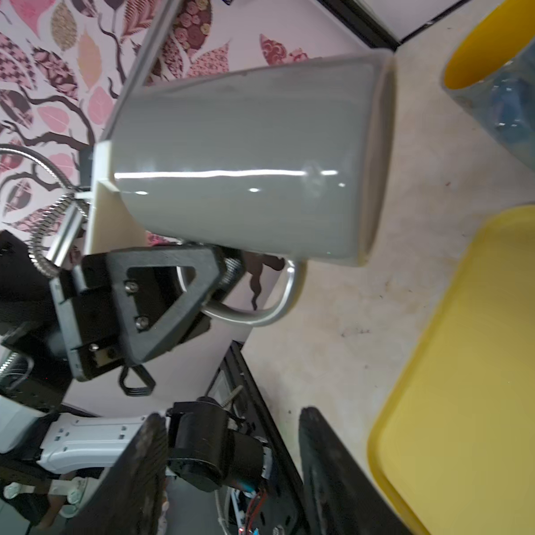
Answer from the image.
Question: how much do i slide the jaws over and up or down so they're lined up on the mug at (527, 76)
Give it in cm.
Answer: 22.3 centimeters to the right / 9.7 centimeters up

Question: which direction should the robot hand go, and how much, to face the yellow tray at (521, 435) straight on
Give it in cm.
Answer: 20.6 centimeters to the right / 11.4 centimeters down

Question: how far ahead of the gripper tips is the yellow tray along its axis
Give it in cm.
Answer: 7.0 centimeters

